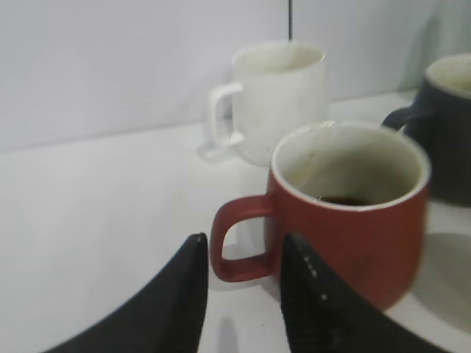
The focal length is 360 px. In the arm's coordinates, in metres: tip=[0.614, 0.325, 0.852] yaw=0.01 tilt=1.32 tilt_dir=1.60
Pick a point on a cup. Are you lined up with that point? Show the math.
Cup: at (347, 183)
Spot straight below the gripper: below the image
Gap right in the image ≈ 0.063 m
Gap up in the image ≈ 0.098 m
Image right, in the arm's axes = (cos(yaw), sin(yaw)) = (cos(0.01), sin(0.01)) = (1.000, 0.010)
Image up, in the arm's axes = (-sin(yaw), cos(yaw)) = (-0.010, 1.000)
Move = gap right × image right + gap up × image up = 0.063 × (1.000, 0.010) + 0.098 × (-0.010, 1.000) = (0.062, 0.099) m
New position = tip + move = (0.614, 0.325) + (0.062, 0.099) = (0.676, 0.424) m
Length of the move = √(0.062² + 0.099²) = 0.117 m
Lined up (within 0.02 m)? 0.117 ≥ 0.02, so no
